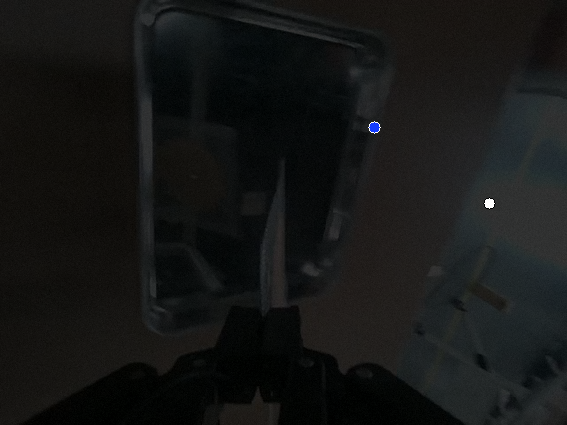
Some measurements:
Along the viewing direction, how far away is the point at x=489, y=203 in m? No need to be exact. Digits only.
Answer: 2.3
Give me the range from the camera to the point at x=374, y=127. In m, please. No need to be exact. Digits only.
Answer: 0.3
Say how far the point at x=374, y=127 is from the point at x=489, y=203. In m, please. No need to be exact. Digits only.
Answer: 2.4
